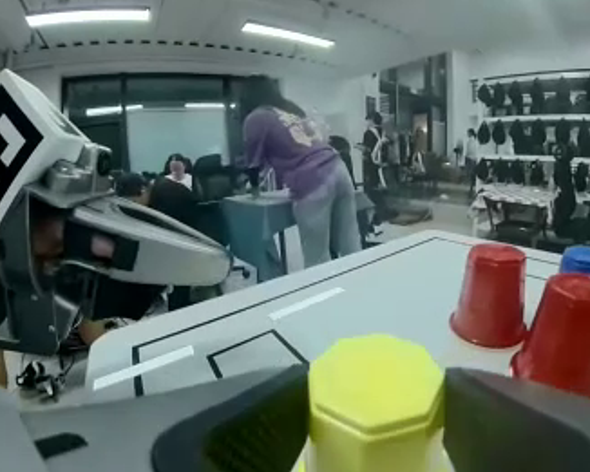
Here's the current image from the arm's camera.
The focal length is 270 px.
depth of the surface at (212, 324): 0.29 m
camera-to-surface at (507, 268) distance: 0.17 m
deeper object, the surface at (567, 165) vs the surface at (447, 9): The surface at (447, 9)
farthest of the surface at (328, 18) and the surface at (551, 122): The surface at (328, 18)
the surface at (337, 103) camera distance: 5.20 m
